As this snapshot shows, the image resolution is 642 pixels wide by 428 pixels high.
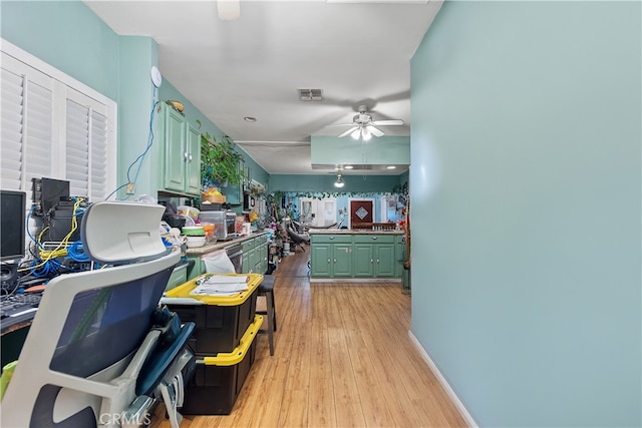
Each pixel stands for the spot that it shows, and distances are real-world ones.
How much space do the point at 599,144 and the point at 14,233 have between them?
2.18 metres

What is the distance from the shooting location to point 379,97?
3.33 metres

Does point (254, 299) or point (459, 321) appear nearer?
point (459, 321)

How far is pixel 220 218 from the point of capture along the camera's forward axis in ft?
10.5

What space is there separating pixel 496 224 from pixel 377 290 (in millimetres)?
3223

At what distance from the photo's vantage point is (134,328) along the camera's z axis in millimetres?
840

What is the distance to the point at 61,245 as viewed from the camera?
1.44m

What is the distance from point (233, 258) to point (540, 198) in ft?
9.52

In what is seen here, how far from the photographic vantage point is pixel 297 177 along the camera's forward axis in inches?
332

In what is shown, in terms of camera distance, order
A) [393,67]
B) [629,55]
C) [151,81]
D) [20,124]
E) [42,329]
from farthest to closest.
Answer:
[393,67]
[151,81]
[20,124]
[629,55]
[42,329]

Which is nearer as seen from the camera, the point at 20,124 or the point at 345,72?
the point at 20,124

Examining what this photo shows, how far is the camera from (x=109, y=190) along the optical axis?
210 centimetres

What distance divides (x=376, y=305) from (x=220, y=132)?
3631mm

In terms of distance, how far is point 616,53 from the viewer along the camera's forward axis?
2.46 feet

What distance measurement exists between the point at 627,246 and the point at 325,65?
8.37 ft

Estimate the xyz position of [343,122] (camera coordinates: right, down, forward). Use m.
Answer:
(0.35, -1.41, 4.12)

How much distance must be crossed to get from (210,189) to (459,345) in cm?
336

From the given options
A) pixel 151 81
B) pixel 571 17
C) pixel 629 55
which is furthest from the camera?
pixel 151 81

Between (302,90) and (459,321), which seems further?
(302,90)

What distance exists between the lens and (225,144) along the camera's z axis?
4.48 m

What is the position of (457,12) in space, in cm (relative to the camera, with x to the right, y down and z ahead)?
(83, -123, 163)

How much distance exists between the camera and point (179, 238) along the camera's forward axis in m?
2.24

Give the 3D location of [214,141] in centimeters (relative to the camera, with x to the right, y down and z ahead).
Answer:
(-163, -110, 408)
